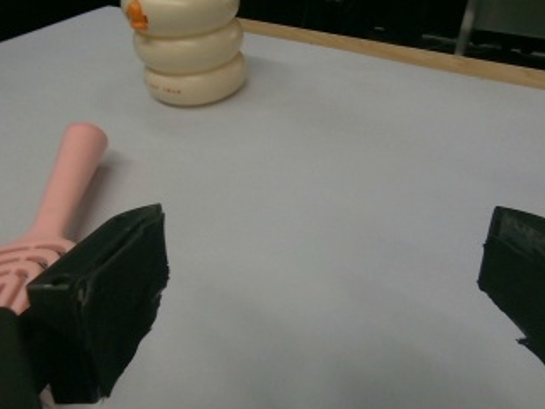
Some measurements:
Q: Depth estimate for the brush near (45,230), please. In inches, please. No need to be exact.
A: 9 in.
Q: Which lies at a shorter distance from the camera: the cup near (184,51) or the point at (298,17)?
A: The cup near (184,51).
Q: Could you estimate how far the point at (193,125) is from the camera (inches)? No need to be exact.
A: 13 in.
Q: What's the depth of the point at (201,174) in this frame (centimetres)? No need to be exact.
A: 28 cm.
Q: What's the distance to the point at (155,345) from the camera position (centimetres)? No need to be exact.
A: 19 cm.
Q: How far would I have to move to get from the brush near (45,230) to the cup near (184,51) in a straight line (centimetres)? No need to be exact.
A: 19 cm.
